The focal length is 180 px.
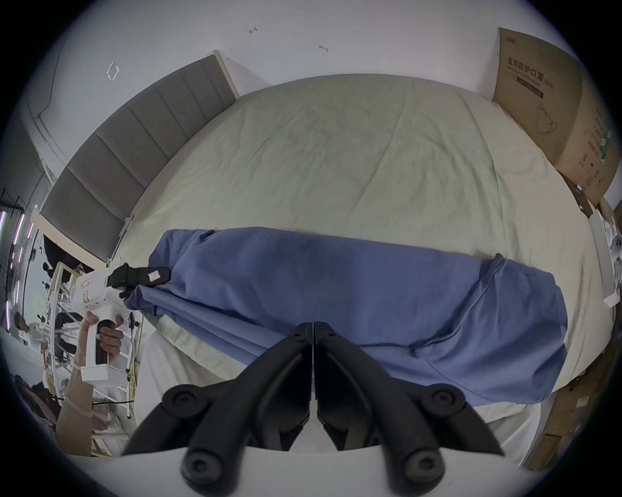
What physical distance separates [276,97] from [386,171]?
0.643 meters

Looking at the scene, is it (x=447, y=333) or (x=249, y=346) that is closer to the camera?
(x=447, y=333)

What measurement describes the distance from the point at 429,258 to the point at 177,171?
676mm

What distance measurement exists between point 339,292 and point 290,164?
0.788ft

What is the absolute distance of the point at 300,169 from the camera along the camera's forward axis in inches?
11.49

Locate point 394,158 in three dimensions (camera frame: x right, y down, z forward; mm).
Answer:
(138, -150, 261)

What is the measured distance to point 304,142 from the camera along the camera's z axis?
0.332m

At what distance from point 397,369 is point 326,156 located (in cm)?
32.2

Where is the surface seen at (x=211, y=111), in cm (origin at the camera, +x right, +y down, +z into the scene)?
(-51.9, -72.0, 69.4)

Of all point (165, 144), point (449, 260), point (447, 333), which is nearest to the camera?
point (447, 333)

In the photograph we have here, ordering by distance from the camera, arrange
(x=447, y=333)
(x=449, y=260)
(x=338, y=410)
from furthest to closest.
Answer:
(x=449, y=260)
(x=447, y=333)
(x=338, y=410)

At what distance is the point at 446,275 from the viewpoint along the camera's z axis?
0.157 m

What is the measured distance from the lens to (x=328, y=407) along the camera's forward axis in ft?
0.236

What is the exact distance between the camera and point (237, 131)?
461 mm

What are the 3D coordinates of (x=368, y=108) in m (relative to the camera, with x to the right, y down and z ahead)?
(0.147, -0.360, 0.368)

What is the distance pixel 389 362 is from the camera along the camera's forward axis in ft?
0.459

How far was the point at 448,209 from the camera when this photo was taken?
199mm

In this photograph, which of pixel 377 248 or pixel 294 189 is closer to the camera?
pixel 377 248

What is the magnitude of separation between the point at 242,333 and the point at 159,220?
364 mm

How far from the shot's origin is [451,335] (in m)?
0.131

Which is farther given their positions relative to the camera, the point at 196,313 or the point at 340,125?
the point at 340,125

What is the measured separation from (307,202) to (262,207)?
0.232ft

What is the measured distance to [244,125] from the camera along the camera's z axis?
475 mm
